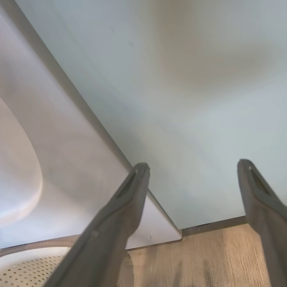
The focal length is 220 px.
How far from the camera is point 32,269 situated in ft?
1.86

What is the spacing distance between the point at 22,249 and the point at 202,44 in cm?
55.3

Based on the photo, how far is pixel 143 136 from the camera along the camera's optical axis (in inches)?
10.84

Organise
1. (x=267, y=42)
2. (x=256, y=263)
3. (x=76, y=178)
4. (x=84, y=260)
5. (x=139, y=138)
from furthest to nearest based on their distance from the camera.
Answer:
1. (x=256, y=263)
2. (x=76, y=178)
3. (x=139, y=138)
4. (x=267, y=42)
5. (x=84, y=260)

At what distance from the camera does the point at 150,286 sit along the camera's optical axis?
0.47 meters

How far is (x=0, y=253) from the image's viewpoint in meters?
0.54

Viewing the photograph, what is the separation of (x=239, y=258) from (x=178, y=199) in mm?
212

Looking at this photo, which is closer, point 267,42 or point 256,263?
point 267,42

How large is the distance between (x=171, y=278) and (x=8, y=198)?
0.35 meters

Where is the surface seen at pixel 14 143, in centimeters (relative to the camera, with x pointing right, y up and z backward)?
(-16.7, 0.0, -32.4)

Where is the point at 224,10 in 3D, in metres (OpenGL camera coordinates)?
(0.067, 0.114, -0.170)

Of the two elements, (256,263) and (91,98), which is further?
(256,263)

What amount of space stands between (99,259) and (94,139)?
0.737ft

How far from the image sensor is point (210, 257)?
0.46 meters

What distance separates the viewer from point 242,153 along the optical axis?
11.15 inches

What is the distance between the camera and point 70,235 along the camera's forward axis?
0.48 meters

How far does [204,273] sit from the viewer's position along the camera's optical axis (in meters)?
0.44

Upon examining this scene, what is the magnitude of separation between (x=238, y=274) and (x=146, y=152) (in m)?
0.34

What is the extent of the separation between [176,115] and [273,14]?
0.14 metres

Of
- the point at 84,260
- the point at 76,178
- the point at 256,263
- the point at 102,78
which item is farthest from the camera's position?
the point at 256,263

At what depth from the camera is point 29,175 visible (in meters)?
0.37

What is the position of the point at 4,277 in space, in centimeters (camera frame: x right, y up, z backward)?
(-31.2, -30.3, -55.4)
